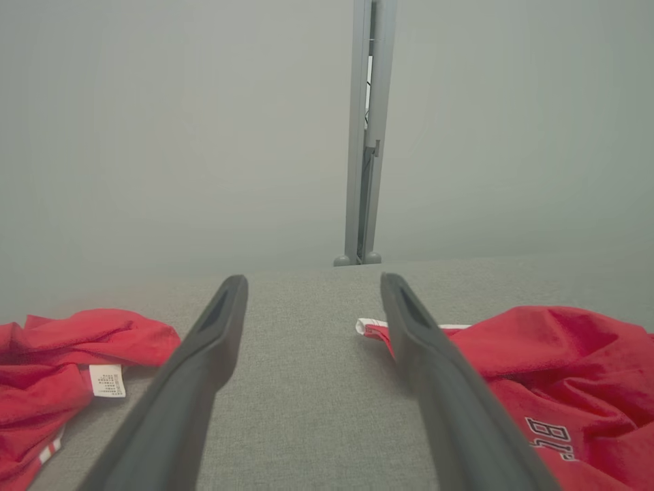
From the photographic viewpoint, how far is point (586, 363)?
0.791ft

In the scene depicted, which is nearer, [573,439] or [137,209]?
[573,439]

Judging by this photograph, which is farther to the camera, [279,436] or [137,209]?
[137,209]

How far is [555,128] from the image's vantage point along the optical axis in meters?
0.728

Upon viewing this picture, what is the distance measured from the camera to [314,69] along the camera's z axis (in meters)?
0.624

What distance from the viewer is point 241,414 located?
26.1 cm

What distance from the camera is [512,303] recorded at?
400mm

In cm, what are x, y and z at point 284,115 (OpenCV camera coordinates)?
(-8.2, -24.9, 65.1)

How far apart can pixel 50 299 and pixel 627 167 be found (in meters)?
1.387

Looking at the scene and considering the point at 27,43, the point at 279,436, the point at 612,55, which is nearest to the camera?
the point at 279,436

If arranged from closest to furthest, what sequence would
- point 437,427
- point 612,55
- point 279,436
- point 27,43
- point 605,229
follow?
point 437,427 < point 279,436 < point 27,43 < point 612,55 < point 605,229

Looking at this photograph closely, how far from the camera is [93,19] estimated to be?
0.545 m

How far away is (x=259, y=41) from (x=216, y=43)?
7.4 centimetres

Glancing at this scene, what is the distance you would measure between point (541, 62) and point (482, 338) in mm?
641

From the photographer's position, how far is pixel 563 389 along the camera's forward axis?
9.65 inches

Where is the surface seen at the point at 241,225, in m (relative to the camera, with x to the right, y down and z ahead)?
(-0.188, -0.044, 0.734)

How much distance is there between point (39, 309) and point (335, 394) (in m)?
0.840

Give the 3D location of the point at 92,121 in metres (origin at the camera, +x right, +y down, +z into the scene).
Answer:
(-0.432, -0.229, 0.608)

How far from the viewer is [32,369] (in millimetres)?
237

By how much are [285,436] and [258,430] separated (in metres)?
0.022

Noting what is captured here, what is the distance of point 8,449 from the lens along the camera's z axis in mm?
214

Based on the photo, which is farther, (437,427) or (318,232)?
(318,232)

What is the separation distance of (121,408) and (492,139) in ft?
2.575
